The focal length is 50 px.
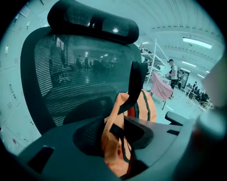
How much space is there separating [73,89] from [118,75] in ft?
0.568

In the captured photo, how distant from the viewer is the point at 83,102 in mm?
157

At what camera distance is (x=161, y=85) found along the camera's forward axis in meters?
1.075

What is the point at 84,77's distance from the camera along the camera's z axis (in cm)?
15.1

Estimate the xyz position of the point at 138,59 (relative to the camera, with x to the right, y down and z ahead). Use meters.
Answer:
(0.148, -0.178, 0.270)

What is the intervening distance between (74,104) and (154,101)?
79.79 inches

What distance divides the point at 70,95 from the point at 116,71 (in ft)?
0.605

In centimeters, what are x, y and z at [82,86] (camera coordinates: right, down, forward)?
(-9.4, -1.1, 15.1)

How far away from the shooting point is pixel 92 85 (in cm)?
16.8

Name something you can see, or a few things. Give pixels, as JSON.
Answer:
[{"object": "black strap", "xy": [136, 81]}]

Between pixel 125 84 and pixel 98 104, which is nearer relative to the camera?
pixel 98 104

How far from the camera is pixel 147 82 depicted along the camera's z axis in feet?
5.335

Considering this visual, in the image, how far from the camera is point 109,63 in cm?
19.0

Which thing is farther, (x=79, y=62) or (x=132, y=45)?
(x=132, y=45)

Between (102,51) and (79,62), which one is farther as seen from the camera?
(102,51)

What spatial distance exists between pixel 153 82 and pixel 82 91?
5.558ft

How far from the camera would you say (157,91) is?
119.3cm

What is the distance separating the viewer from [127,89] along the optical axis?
0.249 metres
